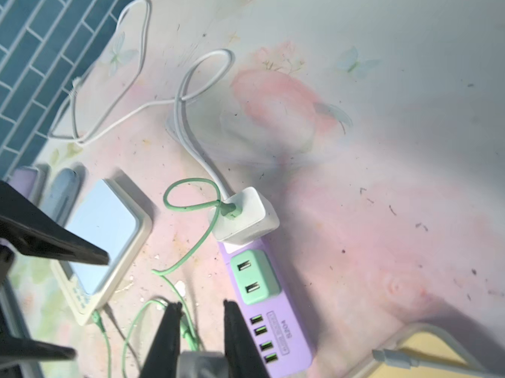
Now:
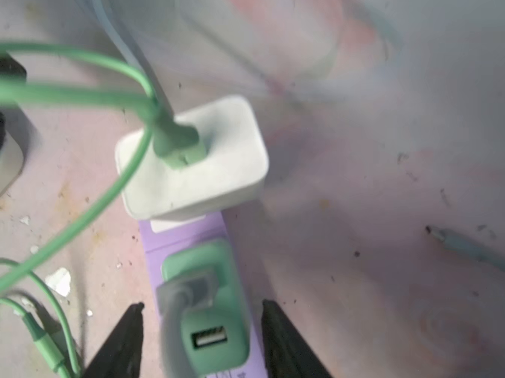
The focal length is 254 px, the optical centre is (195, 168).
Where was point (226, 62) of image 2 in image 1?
[253, 152]
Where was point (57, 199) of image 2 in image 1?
[172, 243]
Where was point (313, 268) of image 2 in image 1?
[318, 263]
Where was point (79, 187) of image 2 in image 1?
[183, 235]
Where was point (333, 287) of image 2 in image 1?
[332, 272]
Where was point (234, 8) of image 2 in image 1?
[253, 121]
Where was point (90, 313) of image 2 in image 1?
[197, 304]
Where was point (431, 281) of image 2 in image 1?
[391, 262]
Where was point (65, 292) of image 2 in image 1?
[183, 294]
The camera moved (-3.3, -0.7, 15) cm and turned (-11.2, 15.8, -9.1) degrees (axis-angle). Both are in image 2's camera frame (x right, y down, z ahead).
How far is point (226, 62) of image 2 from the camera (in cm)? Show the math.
Match in image 1: (253, 152)
Lens distortion: small, but non-square pixels can throw off triangulation
Depth by eye ~ 19.5 cm
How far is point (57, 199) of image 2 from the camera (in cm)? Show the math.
Match in image 1: (172, 243)
Lens distortion: small, but non-square pixels can throw off triangulation
Depth by eye ~ 19.6 cm
